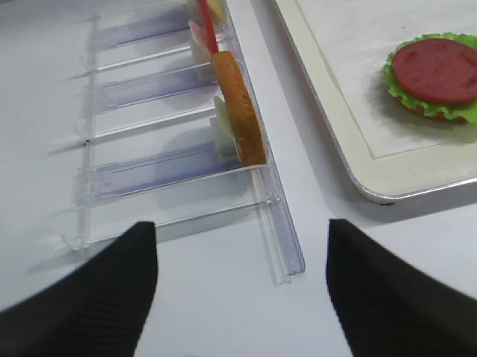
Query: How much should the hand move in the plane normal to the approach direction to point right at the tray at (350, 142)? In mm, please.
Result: 102 to the right, 35 down
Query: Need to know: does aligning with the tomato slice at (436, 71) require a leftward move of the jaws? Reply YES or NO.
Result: NO
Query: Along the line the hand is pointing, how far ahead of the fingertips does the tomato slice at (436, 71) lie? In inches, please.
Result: 9.1
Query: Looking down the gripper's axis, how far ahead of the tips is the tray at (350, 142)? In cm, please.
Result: 21.3
